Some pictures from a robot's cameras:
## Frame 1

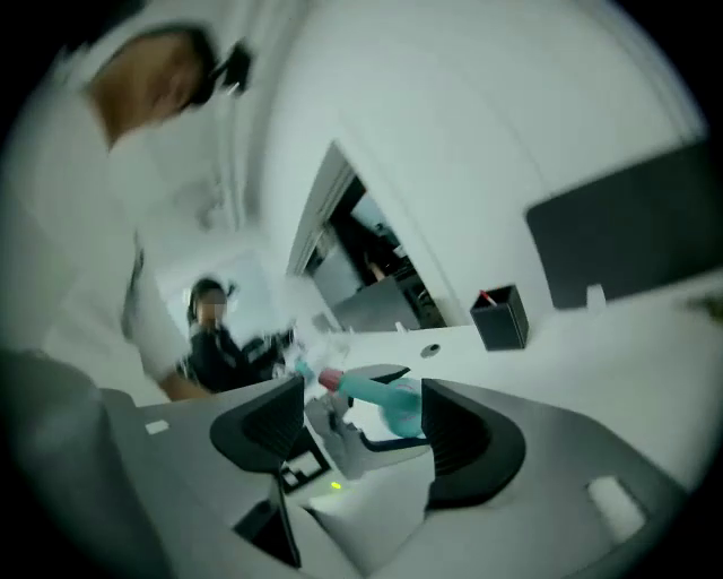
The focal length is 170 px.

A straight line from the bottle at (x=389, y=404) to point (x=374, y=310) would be 62.3 cm long.
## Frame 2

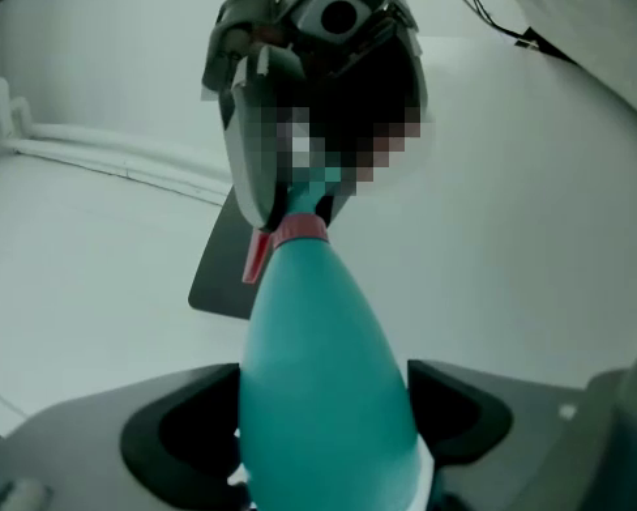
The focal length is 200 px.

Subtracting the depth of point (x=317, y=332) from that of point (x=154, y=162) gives 60.4 cm.
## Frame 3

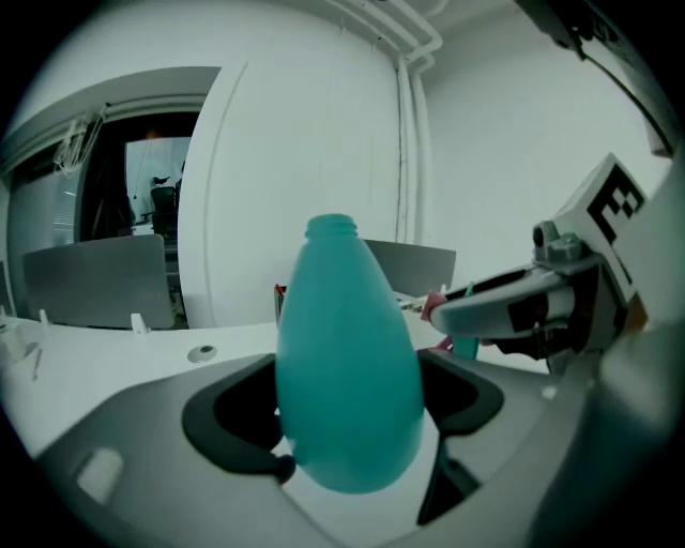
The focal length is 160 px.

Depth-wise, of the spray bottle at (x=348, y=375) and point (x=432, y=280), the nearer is the spray bottle at (x=348, y=375).
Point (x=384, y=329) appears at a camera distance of 6.8 cm.
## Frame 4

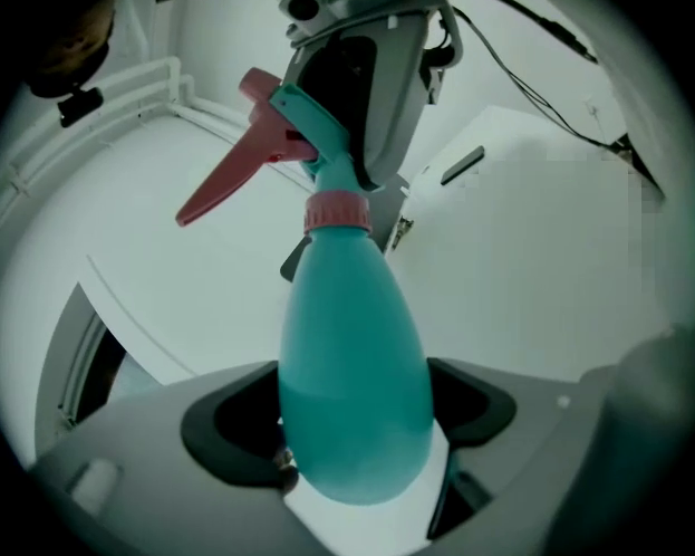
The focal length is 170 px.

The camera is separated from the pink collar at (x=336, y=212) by 8.8 cm.
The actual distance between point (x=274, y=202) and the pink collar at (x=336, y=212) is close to 79.9 cm.
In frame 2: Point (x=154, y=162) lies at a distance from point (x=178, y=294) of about 62.0 cm.
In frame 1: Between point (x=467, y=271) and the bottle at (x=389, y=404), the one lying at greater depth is point (x=467, y=271).
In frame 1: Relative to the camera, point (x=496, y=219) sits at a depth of 42.5 cm.
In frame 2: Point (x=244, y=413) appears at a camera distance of 6.8 cm.
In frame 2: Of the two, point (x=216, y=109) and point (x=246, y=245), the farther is point (x=216, y=109).
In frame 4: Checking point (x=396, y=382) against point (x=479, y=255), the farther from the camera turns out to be point (x=479, y=255).
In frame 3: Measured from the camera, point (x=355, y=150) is 69.0 cm away.
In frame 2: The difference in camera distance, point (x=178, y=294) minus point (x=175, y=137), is -21.1 cm.
